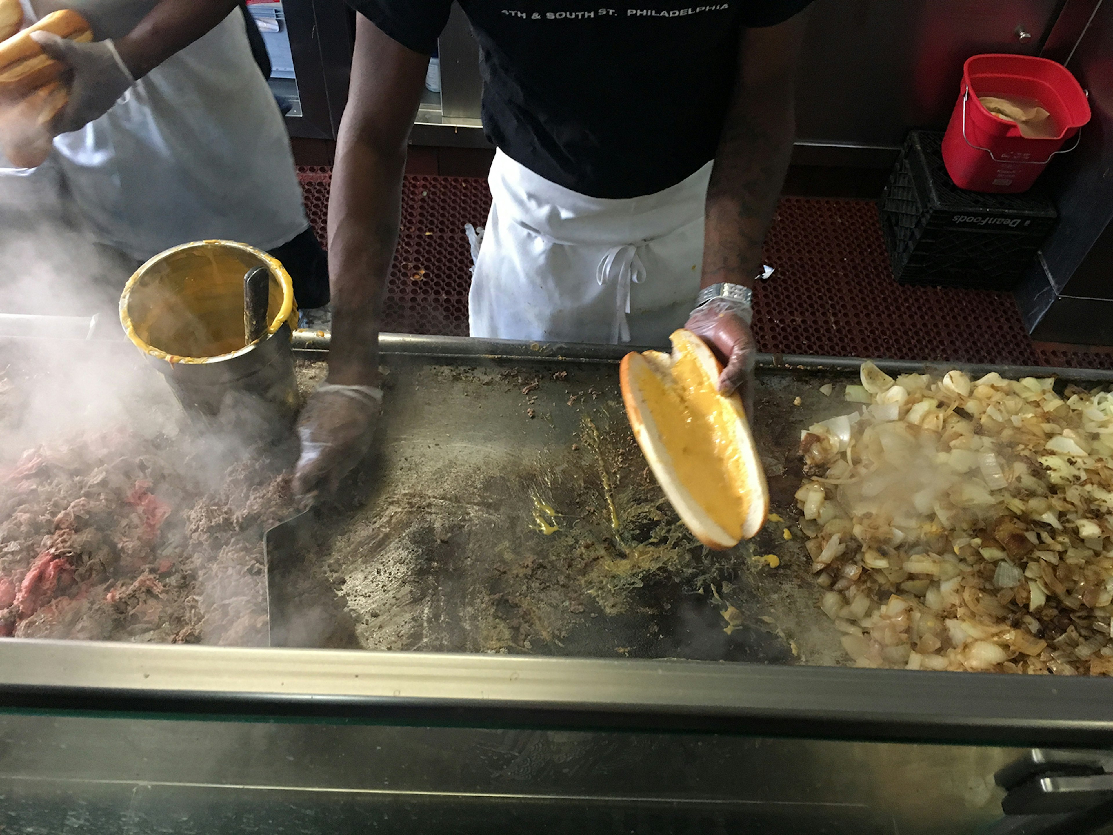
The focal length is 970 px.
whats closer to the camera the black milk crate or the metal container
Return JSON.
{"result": "metal container"}
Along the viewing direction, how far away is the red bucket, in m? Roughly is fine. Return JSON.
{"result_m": 2.1}
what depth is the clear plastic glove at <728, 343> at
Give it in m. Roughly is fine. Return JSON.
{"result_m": 1.2}
